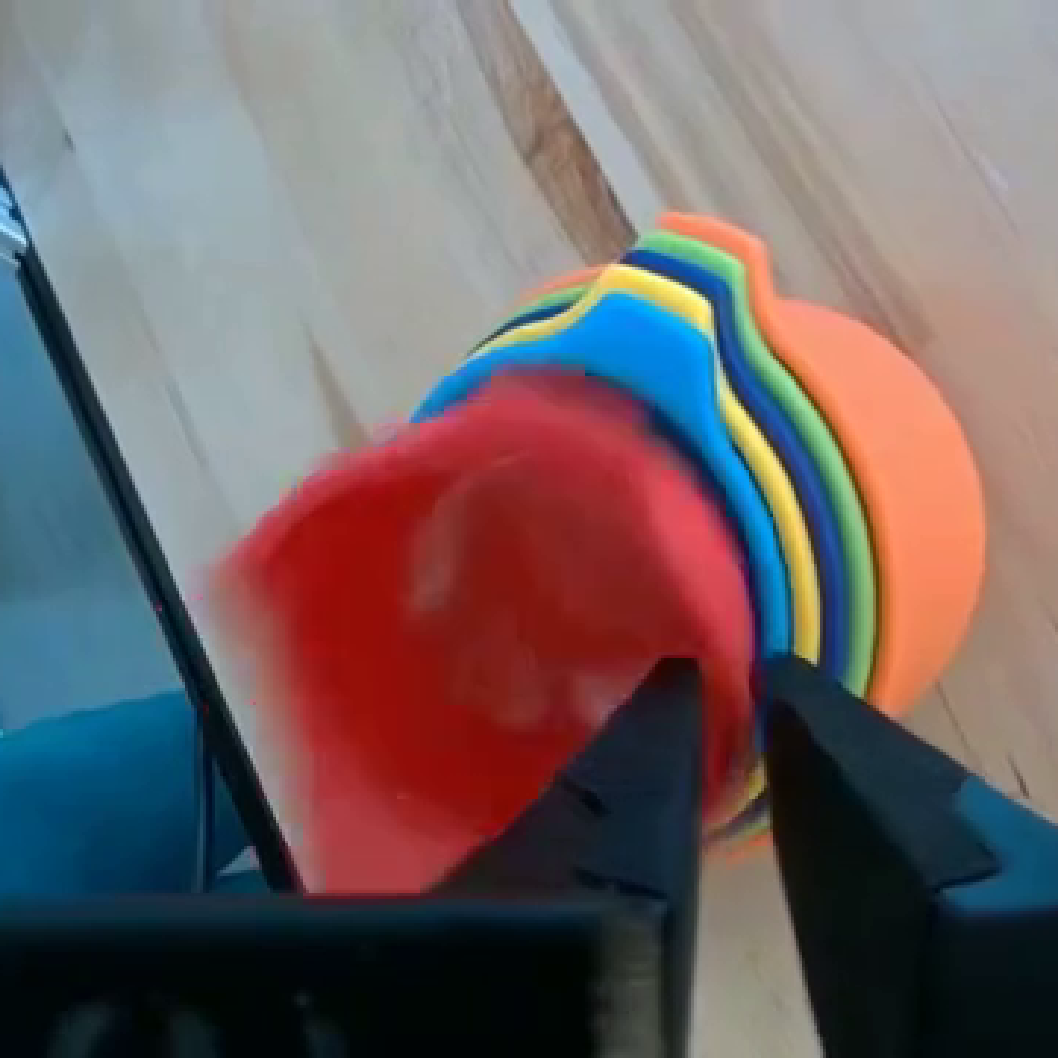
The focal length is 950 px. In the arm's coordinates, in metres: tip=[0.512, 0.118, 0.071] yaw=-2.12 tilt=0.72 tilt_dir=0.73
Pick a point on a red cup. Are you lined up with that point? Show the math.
Red cup: at (474, 615)
Where the gripper would land if lowered vertically: (945, 604)
Offset right in the image ≈ -0.037 m
Offset up in the image ≈ 0.004 m
Image right, in the arm's axes = (cos(yaw), sin(yaw)) = (cos(-2.12), sin(-2.12)) = (-0.522, -0.853)
Image up, in the arm's axes = (-sin(yaw), cos(yaw)) = (0.853, -0.522)
Move = offset right × image right + offset up × image up = -0.037 × (-0.522, -0.853) + 0.004 × (0.853, -0.522) = (0.023, 0.029) m
New position = tip + move = (0.512, 0.118) + (0.023, 0.029) = (0.535, 0.147) m
Distance to move = √(0.023² + 0.029²) = 0.037 m
Lined up (within 0.02 m)? 0.037 ≥ 0.02, so no
